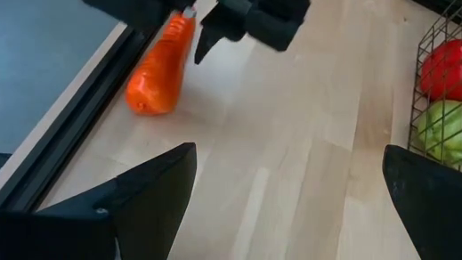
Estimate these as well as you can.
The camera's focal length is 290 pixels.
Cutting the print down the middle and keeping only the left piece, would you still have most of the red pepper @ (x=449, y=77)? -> no
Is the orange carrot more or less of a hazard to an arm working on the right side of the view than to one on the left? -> less
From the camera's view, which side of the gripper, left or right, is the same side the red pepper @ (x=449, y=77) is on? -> right
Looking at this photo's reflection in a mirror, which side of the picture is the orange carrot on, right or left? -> right
